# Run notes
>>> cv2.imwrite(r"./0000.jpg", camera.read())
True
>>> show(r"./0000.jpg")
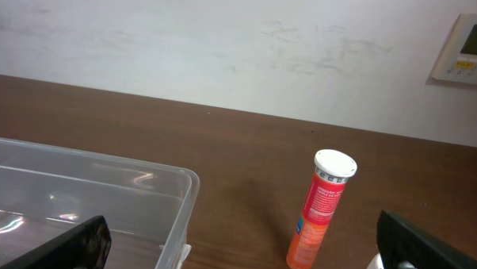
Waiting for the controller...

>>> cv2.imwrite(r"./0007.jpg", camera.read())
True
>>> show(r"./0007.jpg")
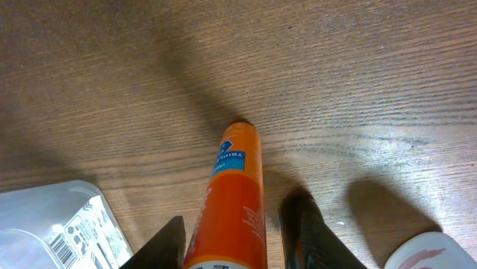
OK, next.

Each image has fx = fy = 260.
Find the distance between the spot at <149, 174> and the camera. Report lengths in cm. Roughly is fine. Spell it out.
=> Twenty centimetres
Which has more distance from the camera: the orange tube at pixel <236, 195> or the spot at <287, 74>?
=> The spot at <287, 74>
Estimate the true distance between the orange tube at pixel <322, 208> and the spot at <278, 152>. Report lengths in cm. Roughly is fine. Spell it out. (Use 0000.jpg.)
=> Twenty-six centimetres
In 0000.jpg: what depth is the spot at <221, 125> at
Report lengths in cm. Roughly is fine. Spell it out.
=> Fifty-four centimetres
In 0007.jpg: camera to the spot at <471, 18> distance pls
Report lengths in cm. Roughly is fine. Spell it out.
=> Fifteen centimetres
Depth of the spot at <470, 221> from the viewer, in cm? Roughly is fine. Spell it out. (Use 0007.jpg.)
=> Twenty centimetres
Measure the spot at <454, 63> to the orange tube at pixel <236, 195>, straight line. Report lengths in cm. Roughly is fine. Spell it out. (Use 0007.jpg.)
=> Sixteen centimetres
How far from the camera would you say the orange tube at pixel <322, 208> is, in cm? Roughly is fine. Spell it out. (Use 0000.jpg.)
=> Twenty-two centimetres
